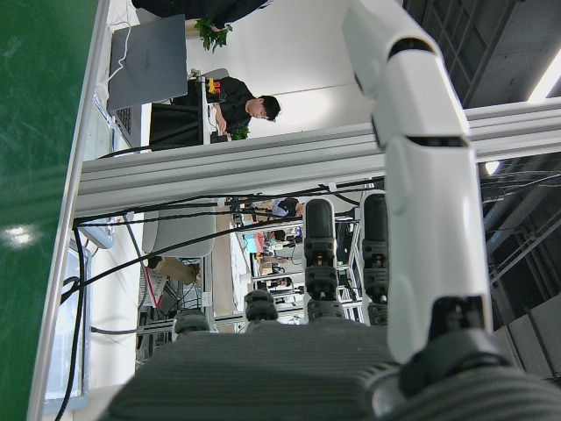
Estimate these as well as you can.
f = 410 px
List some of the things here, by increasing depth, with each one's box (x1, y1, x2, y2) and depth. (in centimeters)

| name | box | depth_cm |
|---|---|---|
| aluminum profile beam | [26, 0, 110, 420] | 23.0 |
| aluminum profile beam | [75, 98, 561, 218] | 45.8 |
| gray laptop | [107, 15, 188, 146] | 113.8 |

